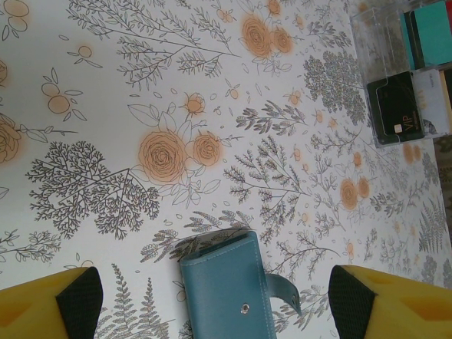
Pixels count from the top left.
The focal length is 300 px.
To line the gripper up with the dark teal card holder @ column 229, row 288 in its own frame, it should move 1.4 cm to the right and 10.8 cm down.
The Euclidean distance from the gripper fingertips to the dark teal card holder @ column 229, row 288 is 14.5 cm.
